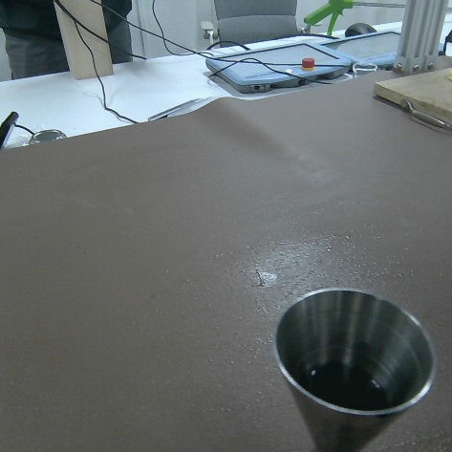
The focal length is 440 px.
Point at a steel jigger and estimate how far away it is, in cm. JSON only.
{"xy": [355, 359], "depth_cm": 15.7}
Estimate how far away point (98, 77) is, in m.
1.099
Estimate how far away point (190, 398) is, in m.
0.251
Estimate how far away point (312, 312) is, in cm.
15.3
